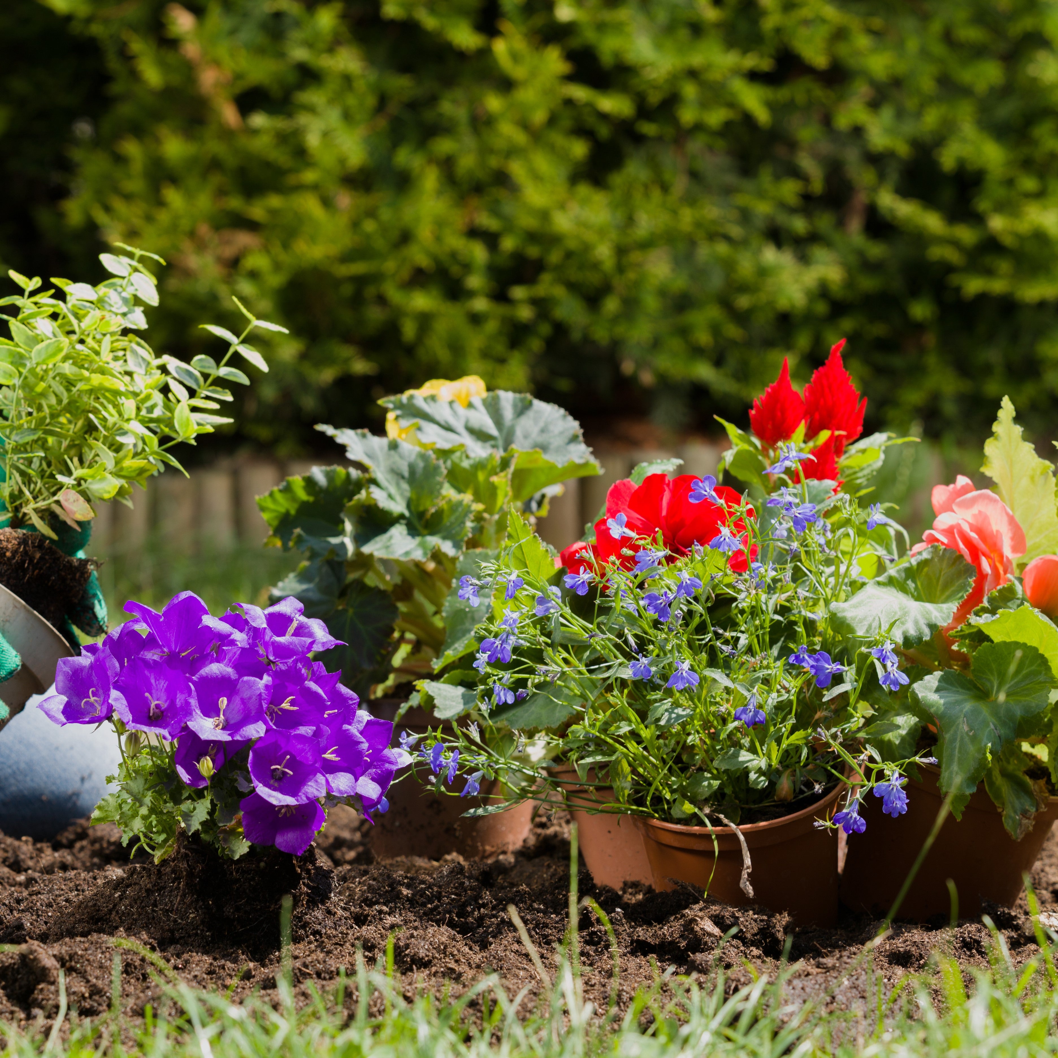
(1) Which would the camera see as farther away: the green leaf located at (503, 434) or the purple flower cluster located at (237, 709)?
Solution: the green leaf
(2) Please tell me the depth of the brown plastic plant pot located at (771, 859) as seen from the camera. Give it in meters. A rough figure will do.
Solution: 0.89m
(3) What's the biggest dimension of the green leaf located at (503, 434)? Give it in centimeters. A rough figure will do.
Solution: 16cm
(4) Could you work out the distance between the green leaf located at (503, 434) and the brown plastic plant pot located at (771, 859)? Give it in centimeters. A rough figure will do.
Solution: 37cm
